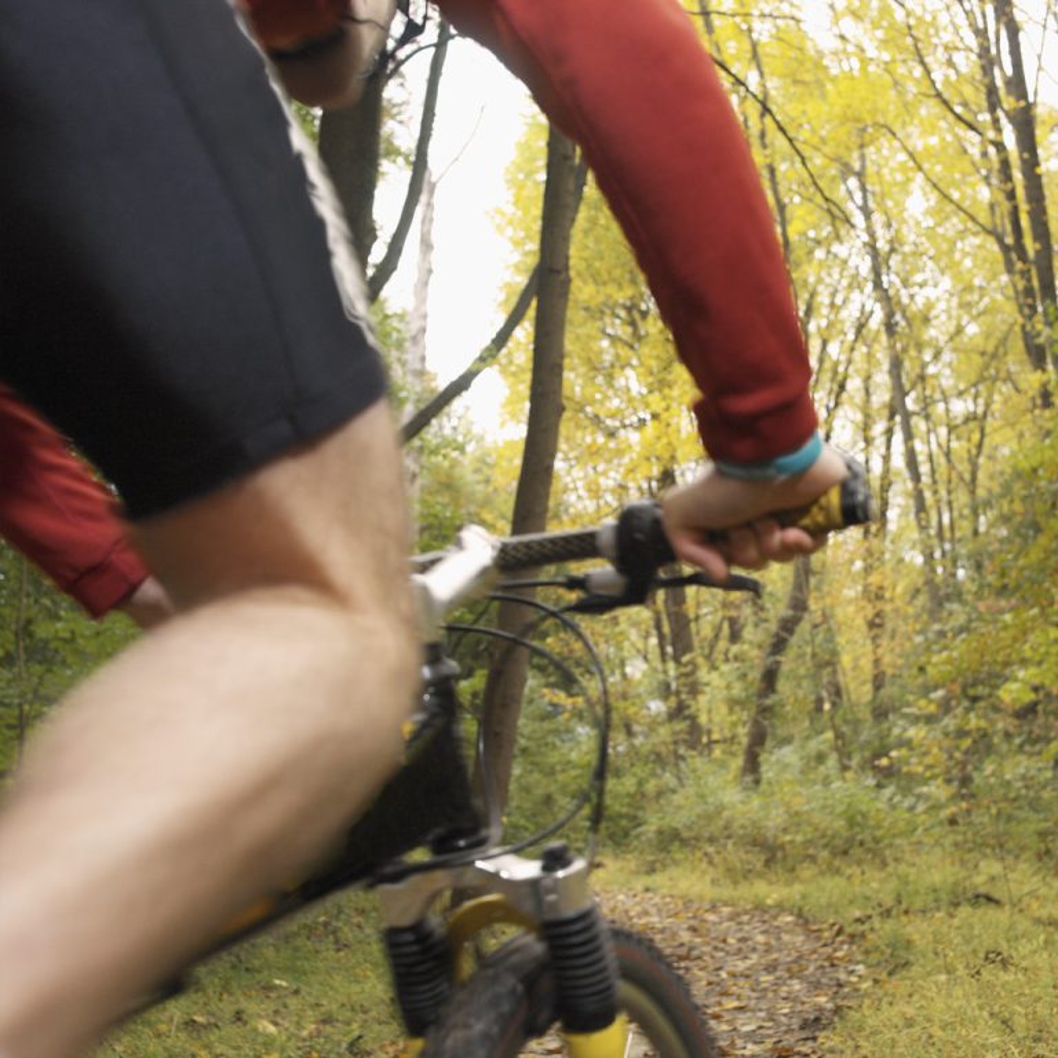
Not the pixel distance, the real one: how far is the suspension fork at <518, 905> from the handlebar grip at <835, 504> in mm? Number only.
476
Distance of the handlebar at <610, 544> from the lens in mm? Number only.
1429
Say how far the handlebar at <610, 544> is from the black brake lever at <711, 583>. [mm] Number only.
131
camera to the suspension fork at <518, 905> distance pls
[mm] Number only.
1515
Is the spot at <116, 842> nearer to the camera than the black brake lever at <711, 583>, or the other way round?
spot at <116, 842>
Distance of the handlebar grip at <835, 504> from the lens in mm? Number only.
1202
